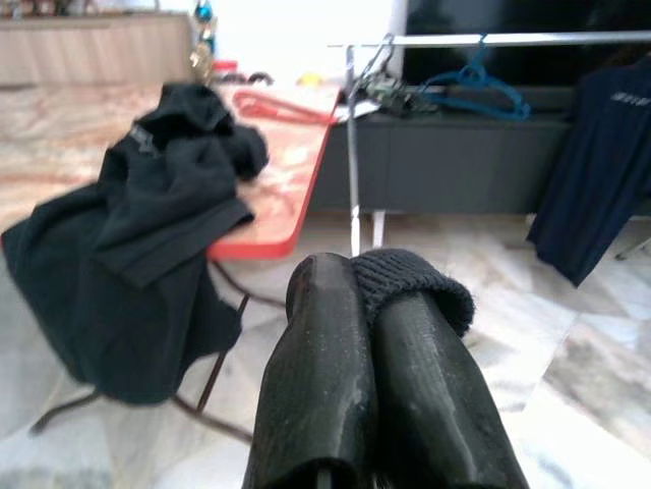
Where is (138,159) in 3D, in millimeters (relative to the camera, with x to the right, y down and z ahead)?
(-179, -80, 384)

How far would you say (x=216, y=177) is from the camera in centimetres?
38.5

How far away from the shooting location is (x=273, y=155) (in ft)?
1.804

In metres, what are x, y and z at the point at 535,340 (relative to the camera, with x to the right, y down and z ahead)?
(0.615, 0.287, 1.216)

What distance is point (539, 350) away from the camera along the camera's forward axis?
3.870 feet

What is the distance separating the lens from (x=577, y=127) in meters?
1.232

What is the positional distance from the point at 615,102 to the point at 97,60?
1.445 metres

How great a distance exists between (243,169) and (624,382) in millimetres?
1153

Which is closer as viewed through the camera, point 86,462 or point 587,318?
point 86,462

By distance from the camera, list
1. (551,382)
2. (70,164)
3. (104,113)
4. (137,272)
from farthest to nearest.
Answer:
(551,382) > (104,113) > (70,164) > (137,272)

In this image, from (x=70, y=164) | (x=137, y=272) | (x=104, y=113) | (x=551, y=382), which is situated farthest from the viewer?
(x=551, y=382)

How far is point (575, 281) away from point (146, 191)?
136.2 cm

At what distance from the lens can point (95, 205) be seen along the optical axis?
0.379 m

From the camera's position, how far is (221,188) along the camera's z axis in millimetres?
384

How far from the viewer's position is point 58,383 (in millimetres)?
1101

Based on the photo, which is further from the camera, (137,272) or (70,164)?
(70,164)

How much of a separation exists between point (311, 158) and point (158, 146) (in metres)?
0.196

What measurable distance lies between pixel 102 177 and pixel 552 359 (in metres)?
1.204

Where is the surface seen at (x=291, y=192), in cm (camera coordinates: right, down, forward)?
(-4.1, -5.7, 45.1)

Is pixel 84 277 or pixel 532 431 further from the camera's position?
pixel 532 431

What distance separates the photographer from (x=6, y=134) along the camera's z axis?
0.670 m

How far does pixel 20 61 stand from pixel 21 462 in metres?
1.044

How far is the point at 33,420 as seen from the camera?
3.298ft
